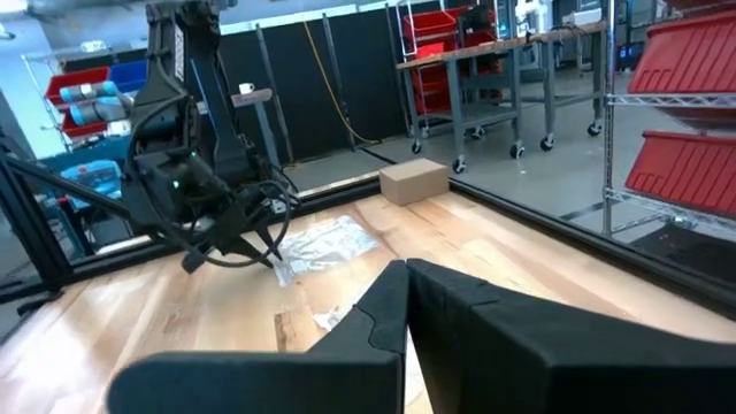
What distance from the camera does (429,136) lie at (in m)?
4.68

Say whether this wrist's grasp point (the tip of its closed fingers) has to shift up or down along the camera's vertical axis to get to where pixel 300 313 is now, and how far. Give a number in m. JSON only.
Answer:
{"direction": "down", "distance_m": 0.102}

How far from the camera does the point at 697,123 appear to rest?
3.835ft

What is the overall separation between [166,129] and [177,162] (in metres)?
0.05

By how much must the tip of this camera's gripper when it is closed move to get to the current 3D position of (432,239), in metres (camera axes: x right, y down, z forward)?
(0.081, 0.025, 0.433)

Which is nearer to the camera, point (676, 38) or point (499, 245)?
point (499, 245)

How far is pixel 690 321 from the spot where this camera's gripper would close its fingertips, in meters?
0.33

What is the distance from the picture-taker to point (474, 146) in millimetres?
4023

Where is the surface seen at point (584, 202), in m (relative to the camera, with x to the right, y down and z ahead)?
(1.305, -0.040, 2.250)

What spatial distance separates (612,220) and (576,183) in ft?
3.78

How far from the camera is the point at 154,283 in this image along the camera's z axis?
591mm

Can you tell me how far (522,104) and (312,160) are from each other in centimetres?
255.2

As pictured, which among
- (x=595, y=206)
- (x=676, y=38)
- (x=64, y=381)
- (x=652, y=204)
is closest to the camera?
(x=64, y=381)

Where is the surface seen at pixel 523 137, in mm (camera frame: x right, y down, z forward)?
(1565, -734, 3778)

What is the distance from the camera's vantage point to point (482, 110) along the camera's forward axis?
12.058 feet

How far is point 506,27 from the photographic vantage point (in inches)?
140.30

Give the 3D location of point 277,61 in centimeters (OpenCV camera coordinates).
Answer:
(-110.5, -177.3, 444.3)

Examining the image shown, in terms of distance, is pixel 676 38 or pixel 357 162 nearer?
pixel 676 38

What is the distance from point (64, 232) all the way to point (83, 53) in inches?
109.39

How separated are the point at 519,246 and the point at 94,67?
505.1 centimetres

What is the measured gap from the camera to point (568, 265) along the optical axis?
0.42m

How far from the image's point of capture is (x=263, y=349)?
15.12 inches

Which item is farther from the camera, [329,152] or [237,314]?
[329,152]

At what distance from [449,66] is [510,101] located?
2.743ft

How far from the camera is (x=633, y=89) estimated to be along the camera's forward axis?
3.888 ft

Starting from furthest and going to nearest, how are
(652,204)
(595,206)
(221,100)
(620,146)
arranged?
(620,146)
(595,206)
(652,204)
(221,100)

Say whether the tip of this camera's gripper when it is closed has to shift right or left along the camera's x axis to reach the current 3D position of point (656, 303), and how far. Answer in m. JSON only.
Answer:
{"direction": "right", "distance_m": 0.248}
